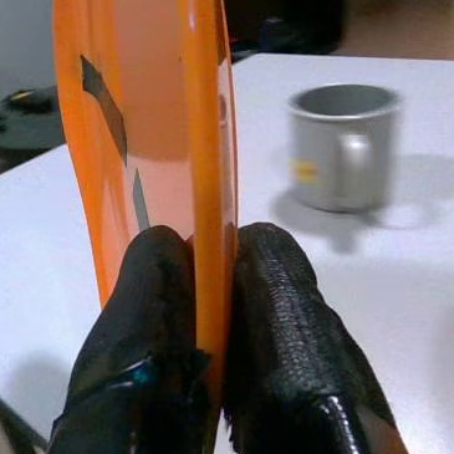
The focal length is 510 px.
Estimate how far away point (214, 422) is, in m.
0.067
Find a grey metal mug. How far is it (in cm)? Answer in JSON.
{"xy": [343, 146], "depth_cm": 35.0}
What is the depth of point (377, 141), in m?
0.359
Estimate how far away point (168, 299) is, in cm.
6.6
